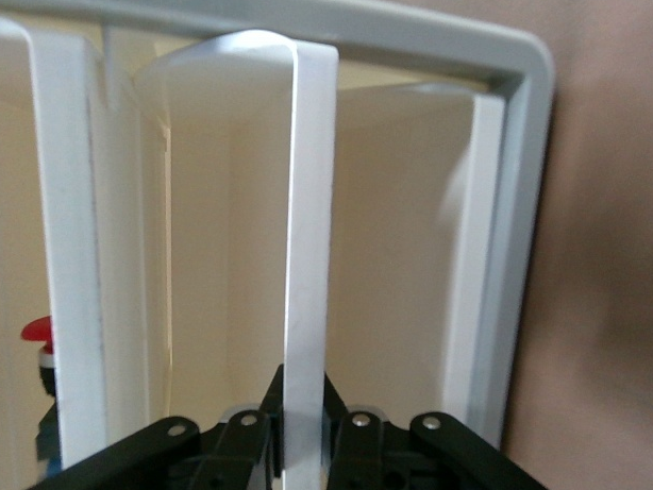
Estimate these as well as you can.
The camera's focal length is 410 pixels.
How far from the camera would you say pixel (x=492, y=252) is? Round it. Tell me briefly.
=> Roughly 0.16 m from the viewpoint.
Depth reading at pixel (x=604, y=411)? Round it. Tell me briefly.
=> Pixel (x=604, y=411) sits about 0.13 m away.
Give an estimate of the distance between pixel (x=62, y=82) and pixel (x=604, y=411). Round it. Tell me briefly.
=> Around 0.18 m, point to point.
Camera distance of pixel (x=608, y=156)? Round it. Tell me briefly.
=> It's about 0.13 m away.
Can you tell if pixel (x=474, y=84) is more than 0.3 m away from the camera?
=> no
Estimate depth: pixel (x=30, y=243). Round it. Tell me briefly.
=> 0.21 m from the camera.
